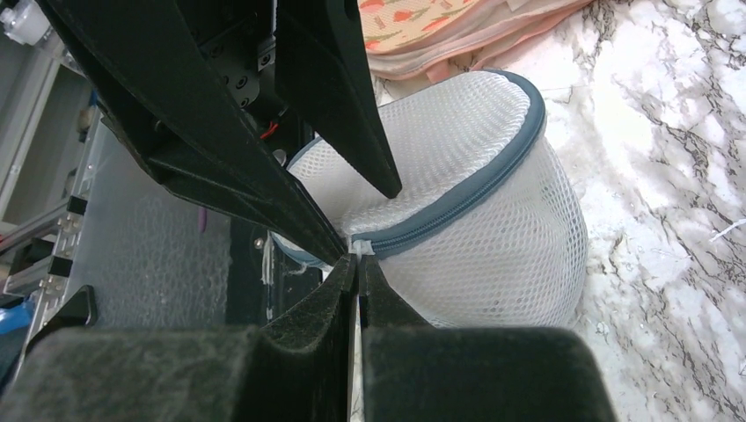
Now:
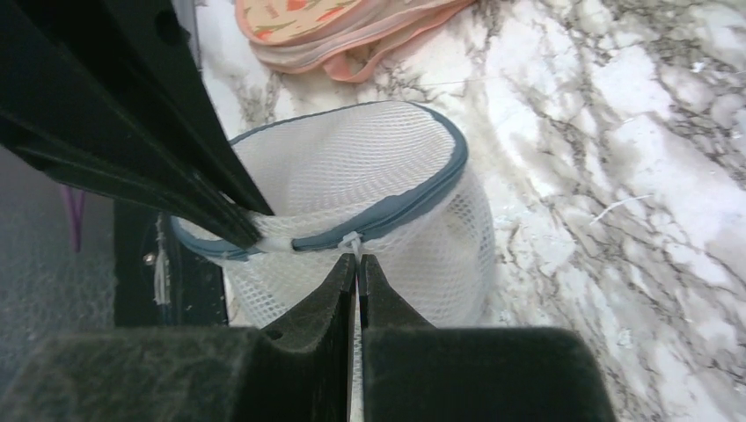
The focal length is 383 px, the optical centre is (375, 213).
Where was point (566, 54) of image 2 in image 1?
[691, 58]
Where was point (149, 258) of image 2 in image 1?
[259, 242]
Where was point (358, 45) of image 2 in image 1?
[461, 52]
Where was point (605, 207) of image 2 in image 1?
[731, 222]
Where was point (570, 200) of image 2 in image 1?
[686, 213]
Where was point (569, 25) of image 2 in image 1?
[697, 27]
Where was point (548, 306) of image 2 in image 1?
[653, 323]
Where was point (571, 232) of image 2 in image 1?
[686, 247]
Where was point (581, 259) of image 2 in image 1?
[697, 277]
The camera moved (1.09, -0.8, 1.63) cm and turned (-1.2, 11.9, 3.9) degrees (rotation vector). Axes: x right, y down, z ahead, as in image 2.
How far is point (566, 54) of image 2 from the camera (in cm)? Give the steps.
Same point in image 1: (691, 58)
Lens distortion: small
With the camera's turn undone = (691, 58) rotated by (1.2, -11.9, -3.9) degrees = (568, 53)
Parallax in x = 568 - 566 = 2 px, too small to triangulate
Depth by eye ≈ 29.4 cm
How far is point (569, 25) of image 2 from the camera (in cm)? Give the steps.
Same point in image 1: (697, 27)
Lens distortion: small
With the camera's turn undone = (697, 27) rotated by (1.2, -11.9, -3.9) degrees = (571, 26)
Parallax in x = 571 - 569 = 2 px, too small to triangulate
Depth by eye ≈ 30.1 cm
